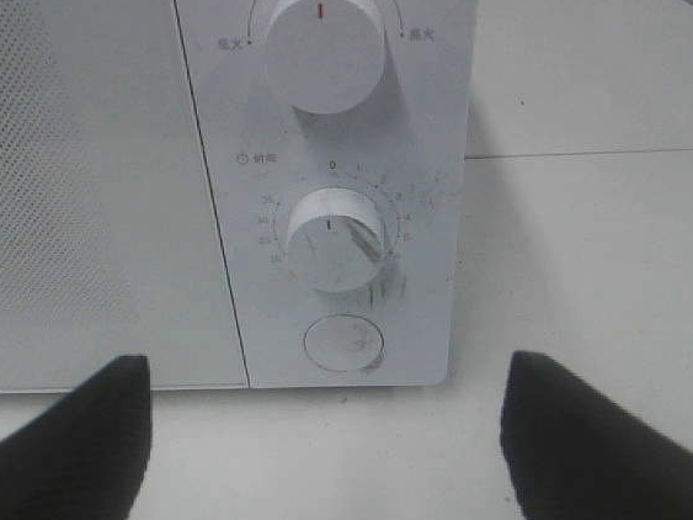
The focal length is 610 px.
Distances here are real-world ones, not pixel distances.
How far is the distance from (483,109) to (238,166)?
408 mm

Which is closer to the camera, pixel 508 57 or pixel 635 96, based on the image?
pixel 635 96

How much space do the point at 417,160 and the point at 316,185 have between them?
0.038 m

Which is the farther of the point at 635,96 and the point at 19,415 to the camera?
the point at 635,96

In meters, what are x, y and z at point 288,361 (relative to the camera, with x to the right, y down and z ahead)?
(-0.027, 0.047, 0.284)

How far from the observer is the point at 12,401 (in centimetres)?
31.9

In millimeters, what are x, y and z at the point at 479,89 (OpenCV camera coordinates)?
(133, -171, 616)

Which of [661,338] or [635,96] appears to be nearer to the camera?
[661,338]

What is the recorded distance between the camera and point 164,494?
273mm

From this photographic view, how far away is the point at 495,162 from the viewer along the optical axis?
49.8cm

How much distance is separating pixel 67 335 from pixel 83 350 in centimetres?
1.1

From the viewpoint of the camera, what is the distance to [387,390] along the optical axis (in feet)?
1.031

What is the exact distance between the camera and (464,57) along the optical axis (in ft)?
0.651

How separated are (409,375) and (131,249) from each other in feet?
0.449

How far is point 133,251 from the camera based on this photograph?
24.8 centimetres

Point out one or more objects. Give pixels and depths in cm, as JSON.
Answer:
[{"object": "timer dial", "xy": [335, 238], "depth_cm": 22.1}]

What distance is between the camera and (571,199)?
451 millimetres

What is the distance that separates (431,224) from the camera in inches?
9.35
